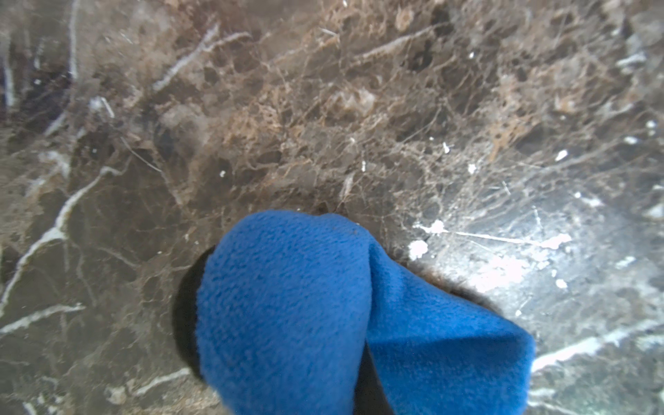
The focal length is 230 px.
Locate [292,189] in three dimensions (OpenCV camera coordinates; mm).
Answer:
(-19, -8, 118)

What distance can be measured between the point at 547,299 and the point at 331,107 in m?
0.125

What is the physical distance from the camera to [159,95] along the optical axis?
5.01 inches

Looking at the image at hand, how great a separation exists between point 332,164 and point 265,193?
38mm

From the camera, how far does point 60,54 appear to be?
0.449ft

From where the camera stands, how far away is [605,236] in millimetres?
96

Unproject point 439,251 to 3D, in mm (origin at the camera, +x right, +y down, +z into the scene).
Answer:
(51, 19, 107)

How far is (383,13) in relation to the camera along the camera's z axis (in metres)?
0.105

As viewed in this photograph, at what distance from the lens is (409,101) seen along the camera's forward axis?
0.105 metres

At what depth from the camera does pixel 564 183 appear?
0.318 feet

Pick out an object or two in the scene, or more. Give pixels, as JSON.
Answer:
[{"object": "cloth", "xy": [324, 305]}]

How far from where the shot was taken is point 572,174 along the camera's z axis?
0.315 ft

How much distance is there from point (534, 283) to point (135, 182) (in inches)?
8.22

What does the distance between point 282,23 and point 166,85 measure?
0.230 feet

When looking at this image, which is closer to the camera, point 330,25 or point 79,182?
point 330,25

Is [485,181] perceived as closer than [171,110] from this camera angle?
Yes

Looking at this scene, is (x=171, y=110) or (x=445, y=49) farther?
(x=171, y=110)

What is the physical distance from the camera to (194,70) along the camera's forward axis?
12.3 centimetres
